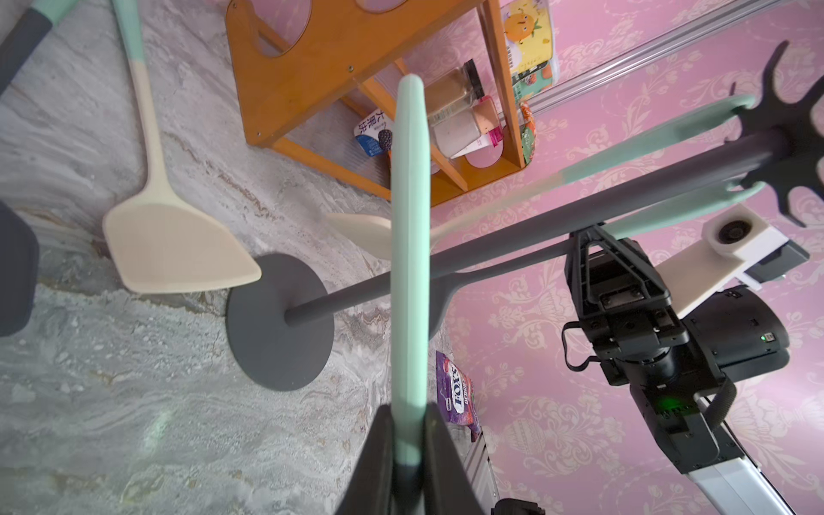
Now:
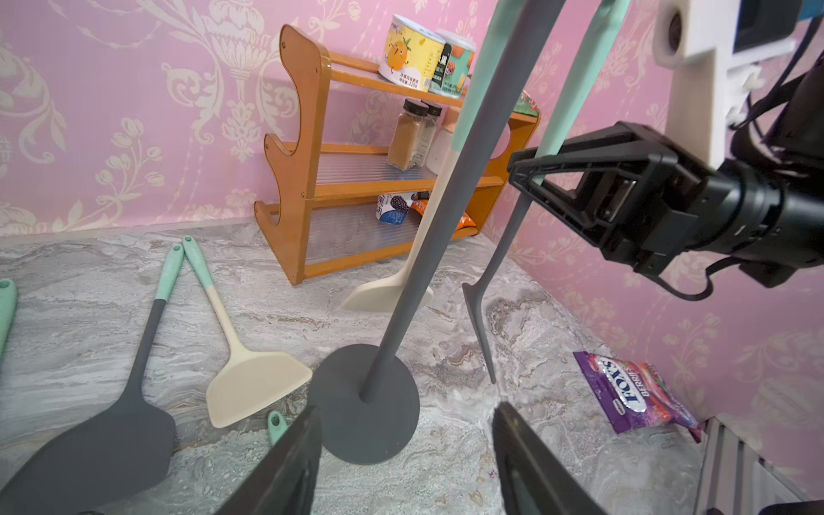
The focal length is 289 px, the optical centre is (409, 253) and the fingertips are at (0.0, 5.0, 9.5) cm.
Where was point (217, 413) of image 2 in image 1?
[125, 265]
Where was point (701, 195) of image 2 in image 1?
[673, 335]
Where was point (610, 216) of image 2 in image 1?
[607, 304]
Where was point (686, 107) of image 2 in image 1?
[686, 270]
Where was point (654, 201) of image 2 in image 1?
[640, 316]
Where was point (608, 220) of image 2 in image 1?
[604, 306]
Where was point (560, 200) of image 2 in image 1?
[588, 269]
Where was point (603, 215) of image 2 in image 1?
[603, 300]
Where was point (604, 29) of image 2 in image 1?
[721, 200]
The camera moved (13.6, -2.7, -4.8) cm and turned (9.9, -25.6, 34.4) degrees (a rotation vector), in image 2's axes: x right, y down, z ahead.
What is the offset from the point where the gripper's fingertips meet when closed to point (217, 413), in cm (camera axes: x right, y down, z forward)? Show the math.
In image 1: (125, 265)
Lens distortion: small
Without the rotation = (125, 265) rotated by (-9.9, 25.6, -34.4) degrees = (351, 402)
Disparity in x = 351 - 217 = 134 px
Pixels from centre = 351 - 409 = -58 px
Depth = (focal length * move right - pixels from centre * move ahead) / disparity = (289 * 13.6 - (-58) * (-4.8)) / 134 = (3930.4 - 278.4) / 134 = 3652 / 134 = 27.3 cm
Right of the camera ≈ -18.1 cm
Down from the camera ≈ 14.2 cm
Offset = (right, down, depth) - fingertips = (-18.1, 14.2, 27.3) - (0.0, 5.0, 9.5) = (-18.1, 9.2, 17.8) cm
Is that point where the fingertips would close? no
